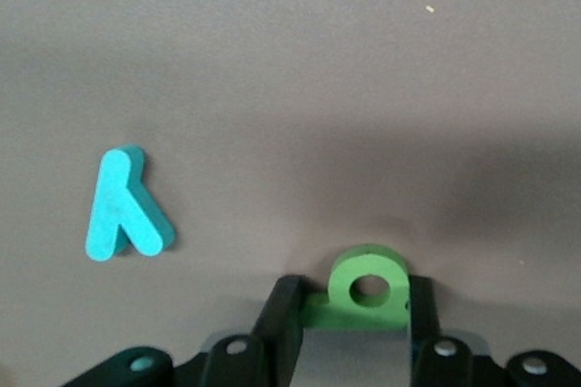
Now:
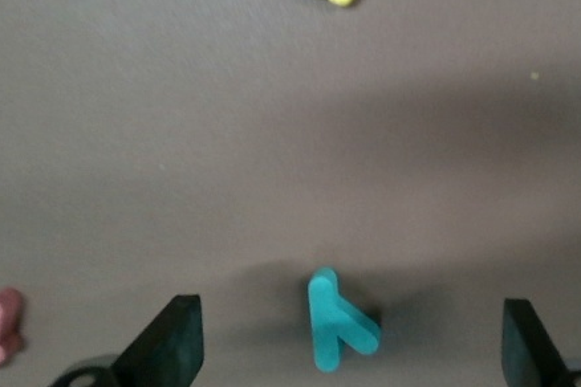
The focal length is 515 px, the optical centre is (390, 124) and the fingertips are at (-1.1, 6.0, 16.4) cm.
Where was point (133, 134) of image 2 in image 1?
out of view
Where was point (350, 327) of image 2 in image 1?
[135, 217]
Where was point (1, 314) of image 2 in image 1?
out of view
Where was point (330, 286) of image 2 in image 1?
[129, 167]
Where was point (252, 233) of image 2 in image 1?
[65, 82]
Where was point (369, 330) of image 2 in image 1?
[156, 227]
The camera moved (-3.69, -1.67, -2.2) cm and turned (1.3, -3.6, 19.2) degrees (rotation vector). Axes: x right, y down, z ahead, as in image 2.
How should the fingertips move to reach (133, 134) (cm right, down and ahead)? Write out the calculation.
In image 1: out of view, so can't triangulate
Depth ≈ 17.2 cm
Right of the camera = (x − centre x) × depth ÷ focal length = (133 − 390) × 17.2 ÷ 515 = -8.6 cm
Down from the camera = (y − centre y) × depth ÷ focal length = (134 − 124) × 17.2 ÷ 515 = 0.3 cm
From the fingertips = (right, down, depth) − fingertips = (-8.6, 0.3, 17.2) − (-1.1, 6.0, 16.4) = (-7.5, -5.7, 0.8) cm
Would the fingertips close on that exact spot? no
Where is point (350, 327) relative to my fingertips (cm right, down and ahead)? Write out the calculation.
In image 1: (135, 217)
Lens distortion: small
Without the rotation = (135, 217) rotated by (-1.3, 3.6, -19.2) degrees = (217, 298)
Disparity in x = 217 − 350 = -133 px
Pixels from centre = 217 − 390 = -173 px
Depth = (focal length × move right − pixels from centre × move ahead) ÷ disparity = (515 × (-3.69) − (-173) × (-2.2)) ÷ (-133) = (-1900.35 − 380.6) ÷ (-133) = -2280.95 ÷ (-133) = 17.1 cm
Right of the camera = (x − centre x) × depth ÷ focal length = (350 − 390) × 17.1 ÷ 515 = -1.3 cm
Down from the camera = (y − centre y) × depth ÷ focal length = (327 − 124) × 17.1 ÷ 515 = 6.7 cm
From the fingertips = (right, down, depth) − fingertips = (-1.3, 6.7, 17.1) − (-1.1, 6.0, 16.4) = (-0.2, 0.7, 0.7) cm
Would the fingertips close on that exact spot? maybe
